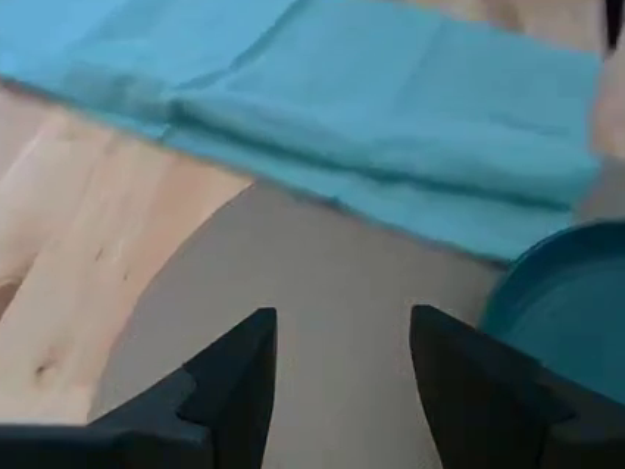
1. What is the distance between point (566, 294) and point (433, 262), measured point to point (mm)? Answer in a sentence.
The distance is about 61 millimeters.
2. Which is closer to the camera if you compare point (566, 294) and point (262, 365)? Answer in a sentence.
The closer one is point (262, 365).
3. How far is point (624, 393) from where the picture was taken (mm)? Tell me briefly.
Somewhere near 192 millimeters.
